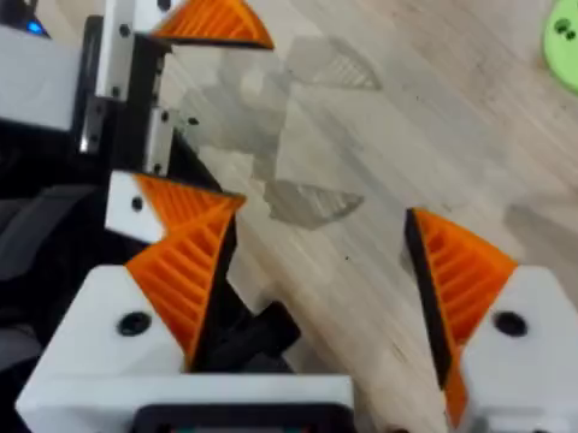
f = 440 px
<question>Compare the spot at pixel (413, 296) with the spot at pixel (149, 232): which one is closer to the camera?</question>
<answer>the spot at pixel (149, 232)</answer>
<question>Which is the closer of the two, the spot at pixel (377, 166) or the spot at pixel (259, 242)?</question>
<answer>the spot at pixel (377, 166)</answer>
<question>Let me know how far beyond the spot at pixel (199, 187) the spot at pixel (495, 128) sits along the viewing direction.</question>
<answer>2.3 inches</answer>
<question>Can you measure the spot at pixel (149, 232) to the spot at pixel (199, 187)?</question>
<answer>1.7 inches</answer>
<question>the camera and the spot at pixel (134, 214) less than 20 inches apart? (yes/no)</question>
<answer>yes</answer>
